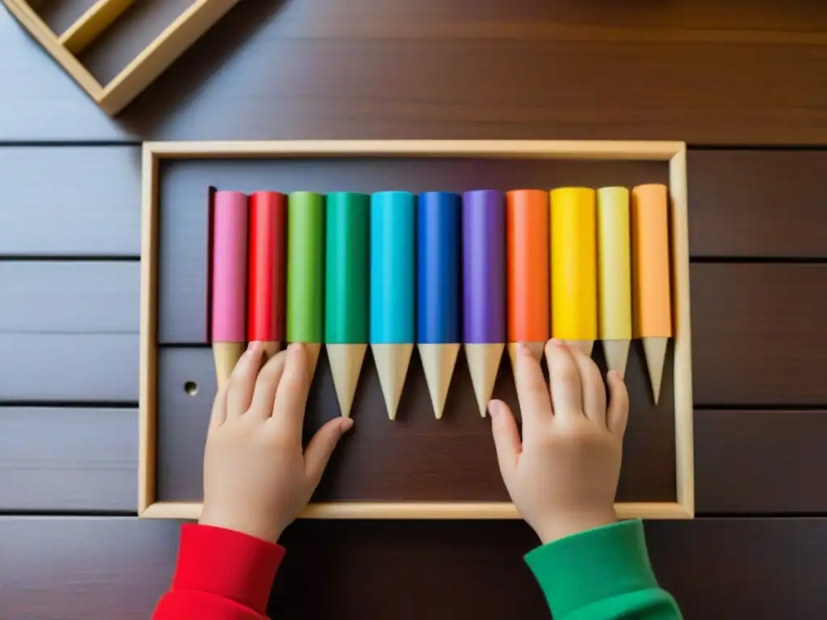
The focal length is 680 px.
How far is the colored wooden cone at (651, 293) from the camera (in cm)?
48.5
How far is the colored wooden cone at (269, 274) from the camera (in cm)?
48.1
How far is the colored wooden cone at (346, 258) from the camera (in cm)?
48.0
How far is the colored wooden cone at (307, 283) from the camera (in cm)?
48.1
